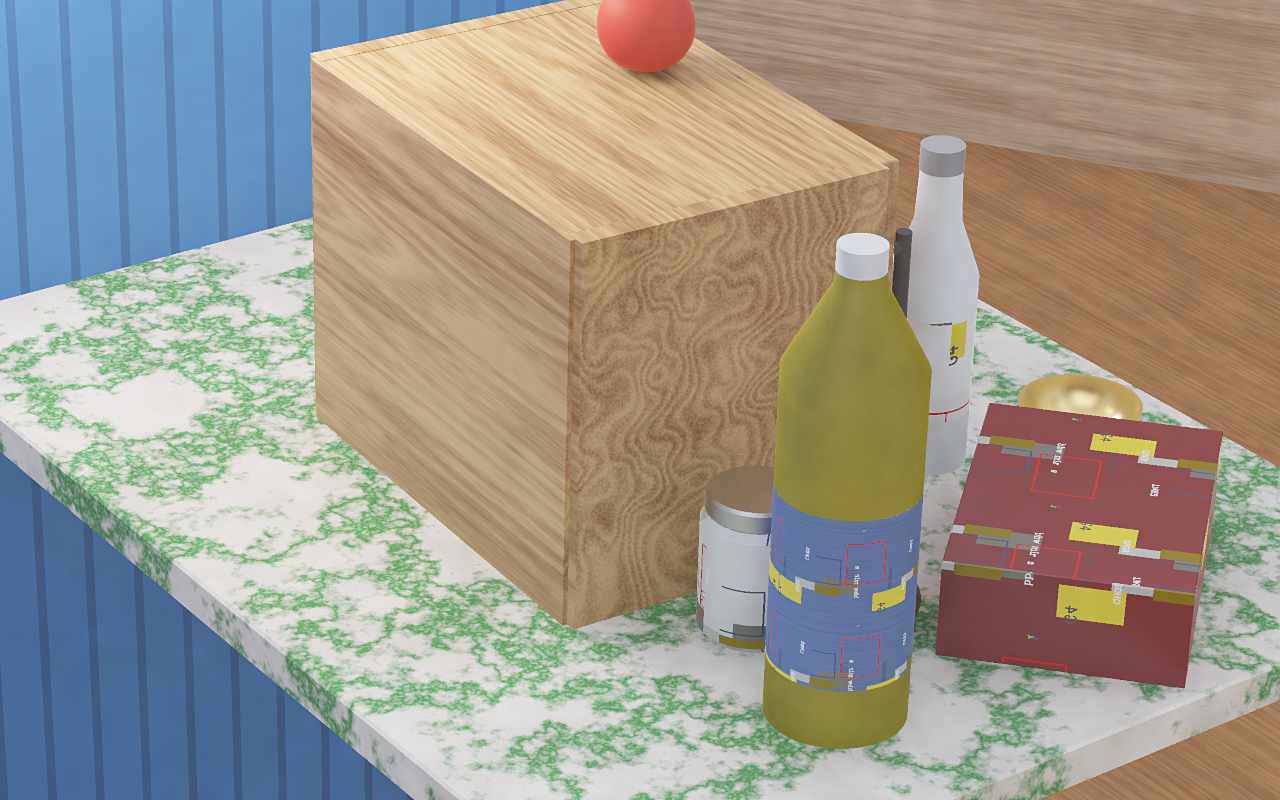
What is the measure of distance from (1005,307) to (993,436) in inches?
82.04

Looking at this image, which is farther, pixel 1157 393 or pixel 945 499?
pixel 1157 393

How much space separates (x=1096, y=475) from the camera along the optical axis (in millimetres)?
2399

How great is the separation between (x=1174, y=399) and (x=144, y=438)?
6.559 ft

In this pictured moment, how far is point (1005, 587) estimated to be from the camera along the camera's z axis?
2.29 m

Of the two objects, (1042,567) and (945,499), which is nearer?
(1042,567)

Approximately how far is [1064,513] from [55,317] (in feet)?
2.59

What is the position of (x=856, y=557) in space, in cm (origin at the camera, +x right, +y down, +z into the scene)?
(12.5, 9.1, 216.8)

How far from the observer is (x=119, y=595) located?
2907 mm

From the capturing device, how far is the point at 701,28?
16.472ft

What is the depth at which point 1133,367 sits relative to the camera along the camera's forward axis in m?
4.38

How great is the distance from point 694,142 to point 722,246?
0.10m

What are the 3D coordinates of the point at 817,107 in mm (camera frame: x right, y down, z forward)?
(237, -391, 5010)

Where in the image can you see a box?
(1080, 545)

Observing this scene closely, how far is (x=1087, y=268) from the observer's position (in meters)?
4.62

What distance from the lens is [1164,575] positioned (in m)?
2.29

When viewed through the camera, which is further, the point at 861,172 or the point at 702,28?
the point at 702,28

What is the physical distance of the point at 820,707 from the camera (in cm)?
221.7
